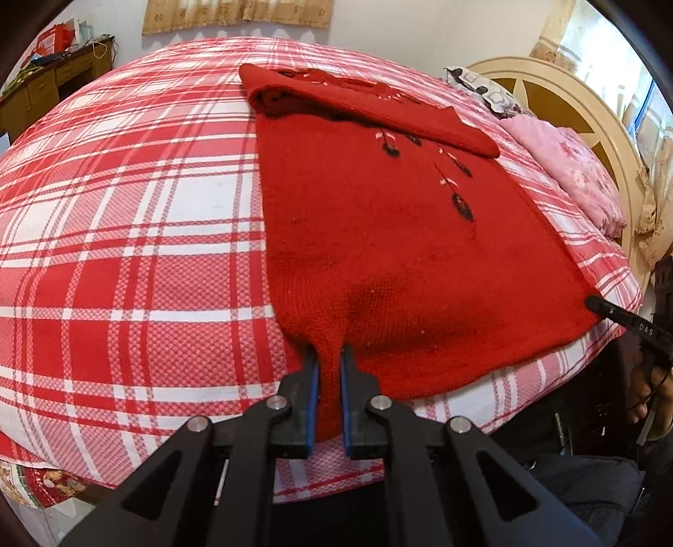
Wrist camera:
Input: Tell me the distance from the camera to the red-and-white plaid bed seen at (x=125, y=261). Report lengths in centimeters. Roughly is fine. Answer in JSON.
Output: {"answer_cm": 11}
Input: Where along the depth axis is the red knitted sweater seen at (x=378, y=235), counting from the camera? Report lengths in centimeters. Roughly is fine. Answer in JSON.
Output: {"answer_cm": 15}
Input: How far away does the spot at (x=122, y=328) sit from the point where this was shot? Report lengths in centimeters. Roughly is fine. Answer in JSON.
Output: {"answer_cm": 10}
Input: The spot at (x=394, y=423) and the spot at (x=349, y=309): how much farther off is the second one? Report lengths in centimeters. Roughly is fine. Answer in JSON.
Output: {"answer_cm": 6}
